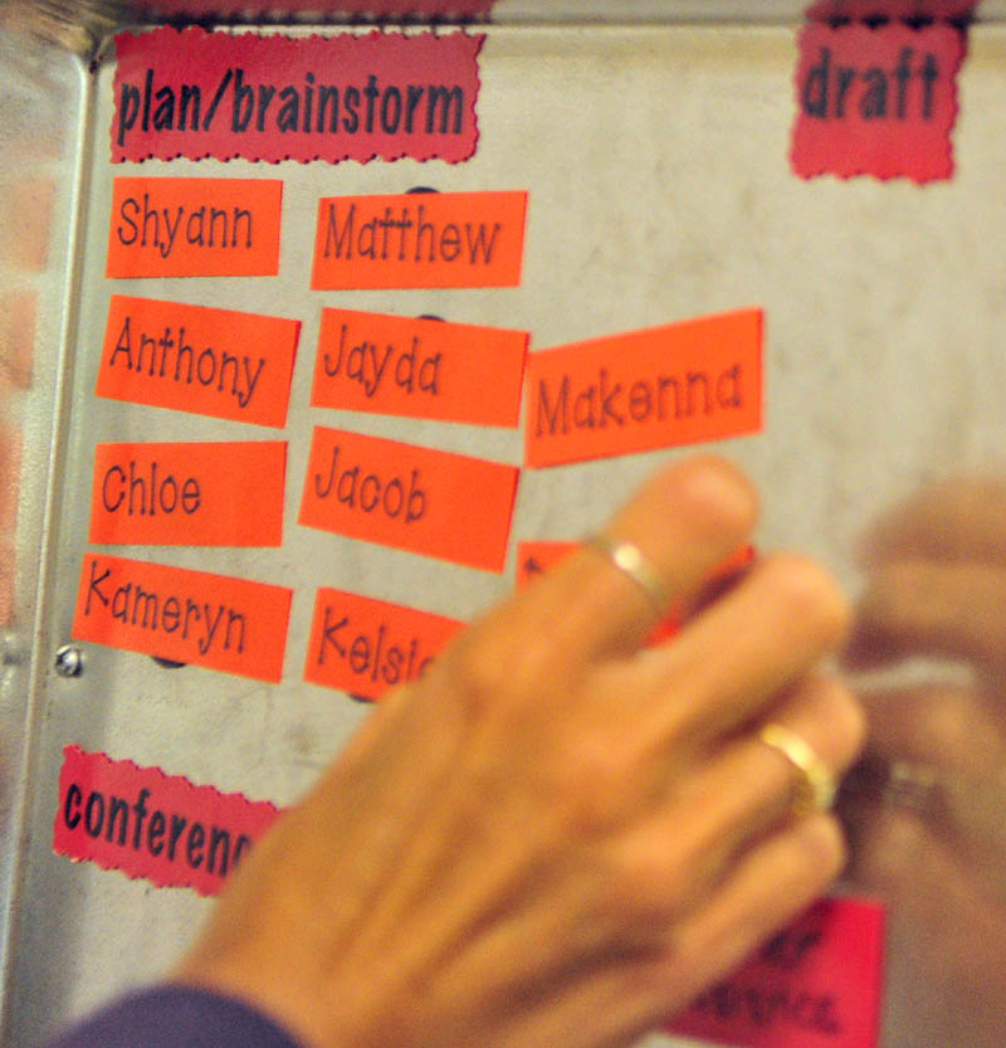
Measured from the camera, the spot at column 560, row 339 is 15.6 in away.
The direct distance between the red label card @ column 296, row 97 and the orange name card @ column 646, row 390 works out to 4.7 in.
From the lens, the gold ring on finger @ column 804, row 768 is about 13.4 in away.
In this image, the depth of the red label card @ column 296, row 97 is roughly 16.7 in.
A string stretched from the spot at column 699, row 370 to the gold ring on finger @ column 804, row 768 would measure 3.7 in.
